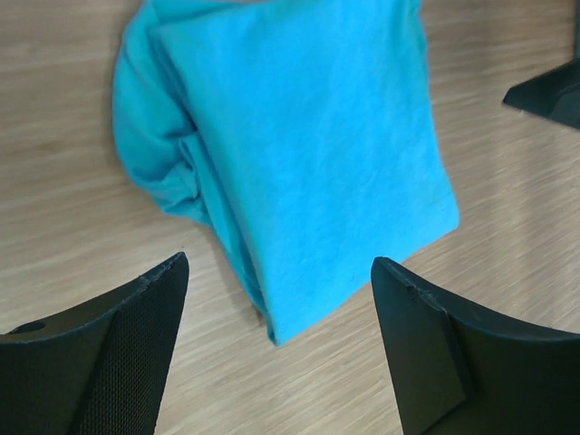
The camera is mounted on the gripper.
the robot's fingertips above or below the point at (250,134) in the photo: below
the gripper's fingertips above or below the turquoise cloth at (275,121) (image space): below
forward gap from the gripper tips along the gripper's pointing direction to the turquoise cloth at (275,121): 4 inches
